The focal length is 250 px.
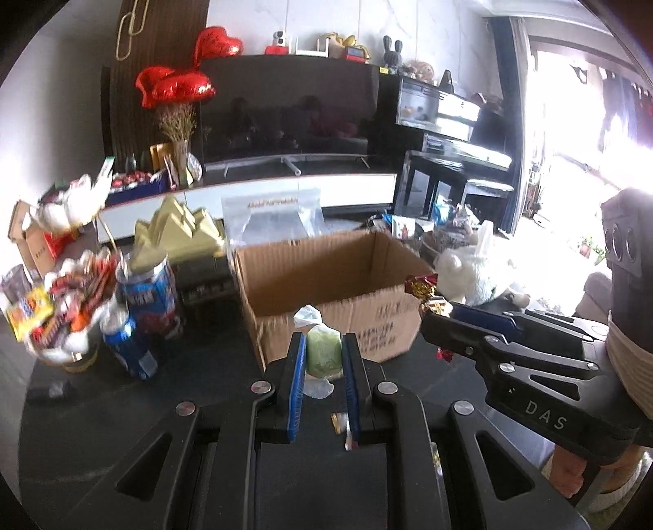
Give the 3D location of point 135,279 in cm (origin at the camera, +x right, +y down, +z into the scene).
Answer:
(-27.1, 0.4, 28.9)

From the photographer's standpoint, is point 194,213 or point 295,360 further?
point 194,213

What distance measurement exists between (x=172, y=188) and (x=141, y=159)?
420 mm

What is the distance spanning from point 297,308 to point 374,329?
167 millimetres

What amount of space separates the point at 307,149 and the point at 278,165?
241mm

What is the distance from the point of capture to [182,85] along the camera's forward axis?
824 mm

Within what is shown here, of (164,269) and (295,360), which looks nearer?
(295,360)

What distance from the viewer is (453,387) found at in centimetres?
33.1

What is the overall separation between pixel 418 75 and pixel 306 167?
121.9 centimetres

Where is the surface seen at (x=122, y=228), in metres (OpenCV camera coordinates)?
(-1.162, -0.282, 1.089)

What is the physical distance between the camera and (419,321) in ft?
1.092

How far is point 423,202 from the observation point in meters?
2.027

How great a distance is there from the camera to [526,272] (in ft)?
4.673

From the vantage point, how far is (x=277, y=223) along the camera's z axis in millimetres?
498

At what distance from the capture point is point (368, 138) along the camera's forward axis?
63.83 inches

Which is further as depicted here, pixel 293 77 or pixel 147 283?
pixel 293 77

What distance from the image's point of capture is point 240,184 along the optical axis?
1251mm

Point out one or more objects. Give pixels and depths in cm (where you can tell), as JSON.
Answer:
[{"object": "brown box", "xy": [326, 292], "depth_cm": 43.2}, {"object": "white plush toy", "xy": [473, 272], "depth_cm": 44.0}, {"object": "green candy", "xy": [323, 356], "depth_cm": 12.1}, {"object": "blue can", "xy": [129, 341], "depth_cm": 26.0}, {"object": "black table", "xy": [123, 408]}]
